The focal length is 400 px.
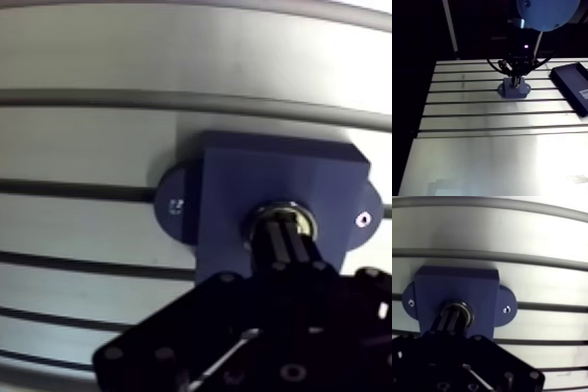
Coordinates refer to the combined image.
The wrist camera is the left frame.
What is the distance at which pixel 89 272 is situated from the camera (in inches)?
9.05

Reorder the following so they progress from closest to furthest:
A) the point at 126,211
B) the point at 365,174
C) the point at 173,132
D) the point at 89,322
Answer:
the point at 365,174 < the point at 173,132 < the point at 126,211 < the point at 89,322

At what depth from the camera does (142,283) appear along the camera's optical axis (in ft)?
0.760

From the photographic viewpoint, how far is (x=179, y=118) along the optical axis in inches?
7.26

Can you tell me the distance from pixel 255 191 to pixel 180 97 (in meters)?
0.057

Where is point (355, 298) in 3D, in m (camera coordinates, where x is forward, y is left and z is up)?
(0.107, -0.046, -0.030)

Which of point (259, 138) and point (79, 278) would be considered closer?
point (259, 138)

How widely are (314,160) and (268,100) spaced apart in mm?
39

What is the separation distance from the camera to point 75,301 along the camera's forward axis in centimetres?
24.0

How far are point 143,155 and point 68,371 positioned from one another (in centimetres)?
19.2

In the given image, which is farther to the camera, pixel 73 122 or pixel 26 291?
pixel 26 291

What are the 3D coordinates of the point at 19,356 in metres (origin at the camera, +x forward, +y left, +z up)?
(0.278, 0.141, -0.127)

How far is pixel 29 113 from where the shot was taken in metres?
0.184

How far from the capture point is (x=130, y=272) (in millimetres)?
231

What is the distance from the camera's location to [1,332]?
261mm

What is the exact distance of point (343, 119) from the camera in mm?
187

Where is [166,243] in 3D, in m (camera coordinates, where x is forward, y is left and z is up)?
(0.217, 0.016, -0.026)

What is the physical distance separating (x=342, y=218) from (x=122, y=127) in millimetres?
112

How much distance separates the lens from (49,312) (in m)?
0.246

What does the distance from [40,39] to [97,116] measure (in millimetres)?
47

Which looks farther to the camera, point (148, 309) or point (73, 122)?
point (148, 309)

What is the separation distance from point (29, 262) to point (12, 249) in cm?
1.4

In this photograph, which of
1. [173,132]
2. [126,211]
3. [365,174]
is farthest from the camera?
[126,211]
